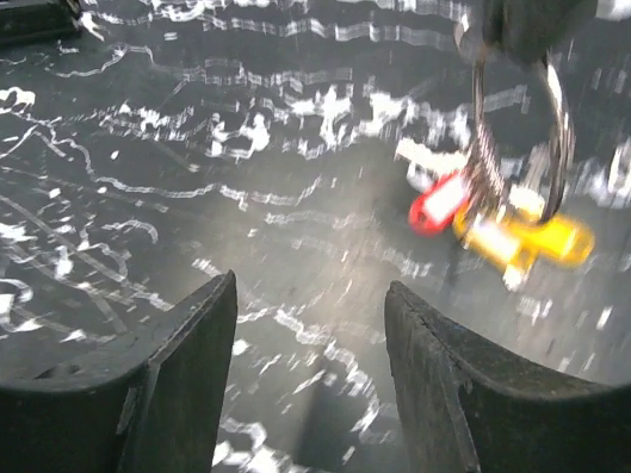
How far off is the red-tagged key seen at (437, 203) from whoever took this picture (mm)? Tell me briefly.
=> About 271 millimetres.
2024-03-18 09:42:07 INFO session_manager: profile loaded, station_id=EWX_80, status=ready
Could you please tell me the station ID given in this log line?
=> EWX_80
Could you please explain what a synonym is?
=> A synonym is a word that has the same or nearly the same meaning as another word.
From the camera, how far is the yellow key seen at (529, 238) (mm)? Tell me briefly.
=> Roughly 257 millimetres.
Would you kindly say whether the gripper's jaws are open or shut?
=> The gripper's jaws are open.
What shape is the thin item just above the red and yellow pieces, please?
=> A curved loop
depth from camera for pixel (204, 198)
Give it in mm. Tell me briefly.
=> About 300 millimetres.
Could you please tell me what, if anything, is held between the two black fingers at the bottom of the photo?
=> Nothing
